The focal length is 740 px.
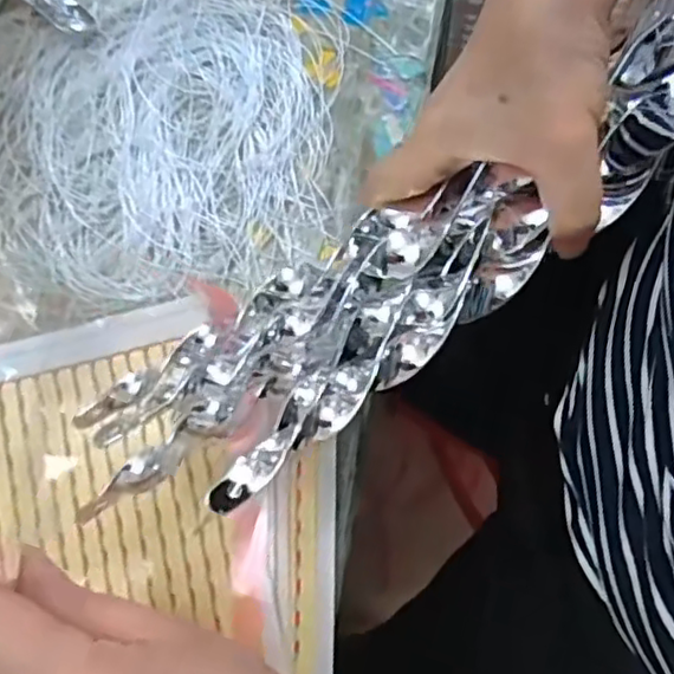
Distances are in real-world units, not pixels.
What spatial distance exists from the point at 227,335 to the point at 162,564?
0.379 feet

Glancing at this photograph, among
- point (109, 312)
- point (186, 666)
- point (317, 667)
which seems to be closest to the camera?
point (186, 666)

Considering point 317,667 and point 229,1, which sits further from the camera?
point 229,1

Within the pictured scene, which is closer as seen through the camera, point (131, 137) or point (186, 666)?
point (186, 666)

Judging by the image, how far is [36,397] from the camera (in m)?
0.360

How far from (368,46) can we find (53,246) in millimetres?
192

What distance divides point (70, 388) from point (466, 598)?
0.766 metres

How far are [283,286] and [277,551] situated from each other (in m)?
0.123

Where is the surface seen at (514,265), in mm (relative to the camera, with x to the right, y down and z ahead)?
(71, -29, 286)

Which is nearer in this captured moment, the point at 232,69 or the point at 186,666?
the point at 186,666

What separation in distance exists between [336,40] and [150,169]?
11.9 cm

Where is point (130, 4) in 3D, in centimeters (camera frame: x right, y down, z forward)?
(-11.2, -18.1, 39.5)

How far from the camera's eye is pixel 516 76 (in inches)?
10.13

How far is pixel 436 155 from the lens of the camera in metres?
0.287

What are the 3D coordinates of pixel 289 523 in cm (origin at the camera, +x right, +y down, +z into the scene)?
(-2.1, 8.4, 34.5)

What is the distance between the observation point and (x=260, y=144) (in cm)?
37.5

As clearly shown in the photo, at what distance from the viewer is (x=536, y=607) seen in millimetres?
971

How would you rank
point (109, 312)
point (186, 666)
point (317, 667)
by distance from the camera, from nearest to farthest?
point (186, 666)
point (317, 667)
point (109, 312)

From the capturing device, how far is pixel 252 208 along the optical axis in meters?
0.372

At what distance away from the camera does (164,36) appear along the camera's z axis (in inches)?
15.18

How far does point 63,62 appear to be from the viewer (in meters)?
0.391

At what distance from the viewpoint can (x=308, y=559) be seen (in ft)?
1.125

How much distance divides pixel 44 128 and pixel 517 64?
0.254 meters
